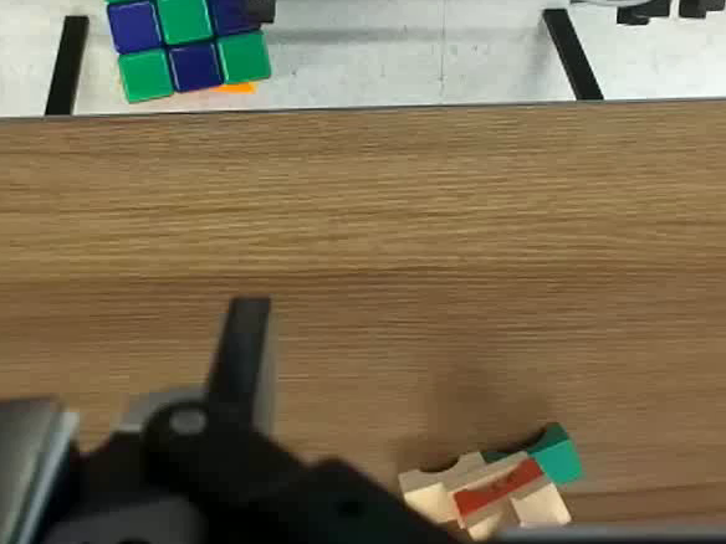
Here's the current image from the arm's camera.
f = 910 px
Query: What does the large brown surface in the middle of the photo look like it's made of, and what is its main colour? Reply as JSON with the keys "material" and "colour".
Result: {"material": "wood", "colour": "brown"}
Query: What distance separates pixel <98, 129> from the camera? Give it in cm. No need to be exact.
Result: 57
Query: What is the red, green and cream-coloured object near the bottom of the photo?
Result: toy building blocks
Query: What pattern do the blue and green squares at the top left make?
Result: a checkerboard pattern
